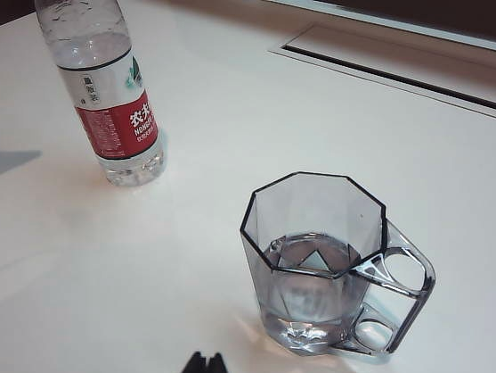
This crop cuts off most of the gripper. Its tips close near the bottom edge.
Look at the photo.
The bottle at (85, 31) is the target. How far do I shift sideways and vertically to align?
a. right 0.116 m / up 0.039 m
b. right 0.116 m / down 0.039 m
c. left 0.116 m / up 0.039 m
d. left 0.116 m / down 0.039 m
c
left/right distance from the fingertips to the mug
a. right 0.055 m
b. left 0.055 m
a
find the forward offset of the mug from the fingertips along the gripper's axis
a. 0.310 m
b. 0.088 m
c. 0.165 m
c
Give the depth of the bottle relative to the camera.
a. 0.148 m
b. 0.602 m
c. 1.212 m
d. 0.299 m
d
